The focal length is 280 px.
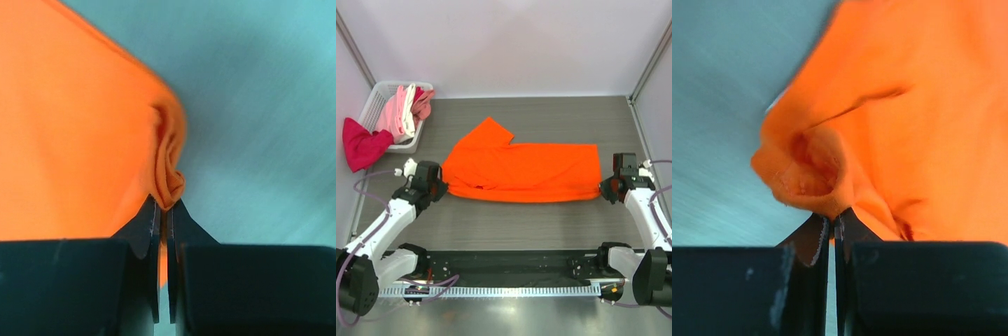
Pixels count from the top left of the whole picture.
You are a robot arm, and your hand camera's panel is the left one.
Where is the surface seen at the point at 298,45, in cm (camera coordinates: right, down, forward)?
(7.7, -7.3, 16.0)

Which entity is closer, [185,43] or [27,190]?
[185,43]

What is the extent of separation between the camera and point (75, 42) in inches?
7.81

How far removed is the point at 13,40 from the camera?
215 millimetres

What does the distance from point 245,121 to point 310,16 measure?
0.229ft

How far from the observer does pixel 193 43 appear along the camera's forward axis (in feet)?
0.583

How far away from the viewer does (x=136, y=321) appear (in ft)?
0.198

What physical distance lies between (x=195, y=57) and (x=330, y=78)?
8.4 cm

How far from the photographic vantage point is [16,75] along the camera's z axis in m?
0.228

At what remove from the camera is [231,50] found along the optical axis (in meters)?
0.172

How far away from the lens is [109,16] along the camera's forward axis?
0.187m

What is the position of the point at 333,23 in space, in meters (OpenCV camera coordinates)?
(0.092, -0.081, 0.150)

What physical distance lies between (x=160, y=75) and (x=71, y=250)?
0.176 meters

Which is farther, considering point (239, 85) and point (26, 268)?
point (239, 85)

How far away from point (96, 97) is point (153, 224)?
0.473ft

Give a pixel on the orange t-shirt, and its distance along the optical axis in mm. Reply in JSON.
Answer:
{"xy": [50, 140], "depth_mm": 244}

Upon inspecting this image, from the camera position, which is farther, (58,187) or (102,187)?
(58,187)

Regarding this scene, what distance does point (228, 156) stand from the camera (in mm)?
203
